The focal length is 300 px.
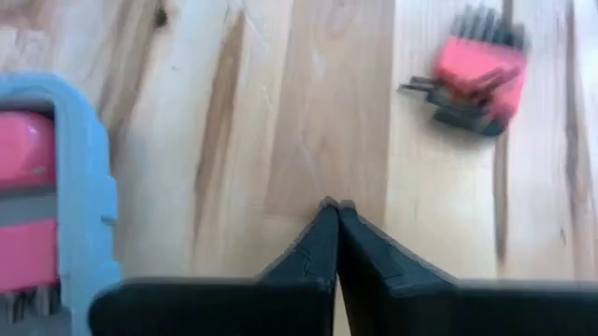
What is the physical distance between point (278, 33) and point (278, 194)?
64 mm

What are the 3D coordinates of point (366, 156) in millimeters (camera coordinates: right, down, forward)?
(24, -5, 114)

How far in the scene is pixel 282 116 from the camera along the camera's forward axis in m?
0.11

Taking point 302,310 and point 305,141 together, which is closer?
point 302,310

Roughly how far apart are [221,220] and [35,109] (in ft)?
0.20

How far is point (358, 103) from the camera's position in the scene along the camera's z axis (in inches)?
4.63

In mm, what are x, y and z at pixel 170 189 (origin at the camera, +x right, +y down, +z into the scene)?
(-45, 7, 103)

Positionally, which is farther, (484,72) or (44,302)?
(484,72)

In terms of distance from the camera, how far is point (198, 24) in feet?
0.38

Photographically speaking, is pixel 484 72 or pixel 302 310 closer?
pixel 302 310

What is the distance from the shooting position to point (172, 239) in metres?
0.10

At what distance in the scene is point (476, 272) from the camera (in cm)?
11.1

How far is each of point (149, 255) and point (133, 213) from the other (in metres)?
0.01

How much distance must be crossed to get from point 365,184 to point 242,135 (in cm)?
4.8

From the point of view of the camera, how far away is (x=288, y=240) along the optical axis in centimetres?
10.5

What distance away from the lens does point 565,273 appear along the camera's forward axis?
11.5 centimetres

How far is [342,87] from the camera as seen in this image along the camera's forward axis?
11.8 cm

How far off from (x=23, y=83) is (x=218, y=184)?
0.06 m

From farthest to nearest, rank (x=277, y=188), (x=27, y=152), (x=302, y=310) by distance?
(x=277, y=188) > (x=27, y=152) > (x=302, y=310)

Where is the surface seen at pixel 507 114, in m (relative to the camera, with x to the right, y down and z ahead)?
(0.081, -0.022, 0.117)

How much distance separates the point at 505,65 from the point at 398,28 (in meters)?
0.04

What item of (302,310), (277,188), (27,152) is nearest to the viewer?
(302,310)

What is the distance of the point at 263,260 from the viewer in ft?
0.34
